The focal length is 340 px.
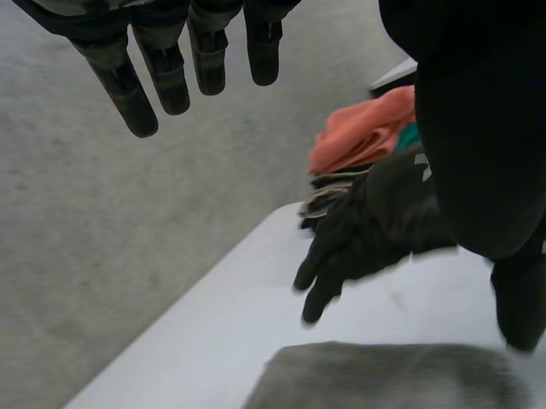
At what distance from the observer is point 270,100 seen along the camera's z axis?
109.9 cm

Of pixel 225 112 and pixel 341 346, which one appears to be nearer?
pixel 341 346

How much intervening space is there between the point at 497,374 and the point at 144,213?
65.8cm

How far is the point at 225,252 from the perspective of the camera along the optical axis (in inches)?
34.12

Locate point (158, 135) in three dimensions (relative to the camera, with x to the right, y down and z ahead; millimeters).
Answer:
(-269, -169, 779)

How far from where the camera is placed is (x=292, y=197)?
110.1 cm

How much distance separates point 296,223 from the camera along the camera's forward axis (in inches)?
32.29

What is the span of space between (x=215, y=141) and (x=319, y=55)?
74.2cm

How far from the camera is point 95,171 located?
66.4cm

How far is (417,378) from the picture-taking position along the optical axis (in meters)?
0.303

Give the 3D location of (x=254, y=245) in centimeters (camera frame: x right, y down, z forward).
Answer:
(-4.7, 9.5, 82.6)

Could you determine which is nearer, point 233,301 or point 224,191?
point 233,301

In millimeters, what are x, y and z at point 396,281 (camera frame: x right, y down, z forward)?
(163, 99, 445)

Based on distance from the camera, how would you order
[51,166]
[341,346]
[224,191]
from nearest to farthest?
[341,346] → [51,166] → [224,191]

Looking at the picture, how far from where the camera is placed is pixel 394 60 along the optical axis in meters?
2.036

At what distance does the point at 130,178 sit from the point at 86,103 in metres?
0.170

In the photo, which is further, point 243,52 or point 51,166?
point 243,52

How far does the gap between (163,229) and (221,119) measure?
1.179ft

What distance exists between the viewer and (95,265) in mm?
635

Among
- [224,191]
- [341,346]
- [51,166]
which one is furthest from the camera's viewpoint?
[224,191]

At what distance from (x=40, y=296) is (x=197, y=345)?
0.286 metres

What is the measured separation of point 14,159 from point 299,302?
0.536m

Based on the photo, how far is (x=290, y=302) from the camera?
1.699ft
